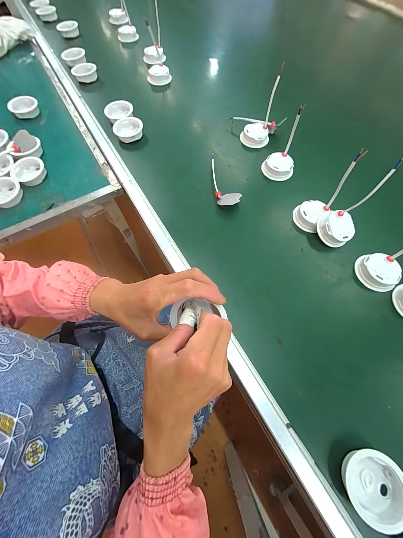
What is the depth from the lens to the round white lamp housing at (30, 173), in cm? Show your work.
Edge pixels: (10, 171), (46, 171)
Real size parallel to the image plane ≈ 8.4 cm
Size in the image = 46 - 10 = 36 px
Focal length ≈ 210 px
Distance from the camera = focal length × real size / size in the image = 210 × 8.4 / 36 = 49.0 cm
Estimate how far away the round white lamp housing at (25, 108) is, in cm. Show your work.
Edge pixels: (6, 107), (39, 107)
Real size parallel to the image plane ≈ 8.8 cm
Size in the image = 39 - 6 = 33 px
Distance from the camera = focal length × real size / size in the image = 210 × 8.8 / 33 = 56.0 cm
